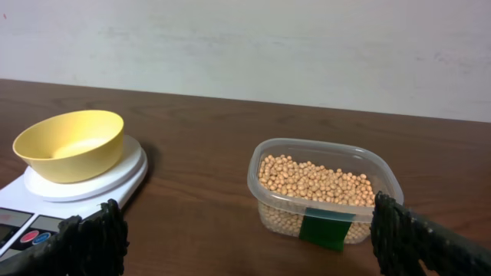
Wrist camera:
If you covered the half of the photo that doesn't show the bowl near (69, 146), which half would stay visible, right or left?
left
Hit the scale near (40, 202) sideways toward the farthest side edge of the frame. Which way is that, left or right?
right
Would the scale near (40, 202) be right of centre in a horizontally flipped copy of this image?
yes
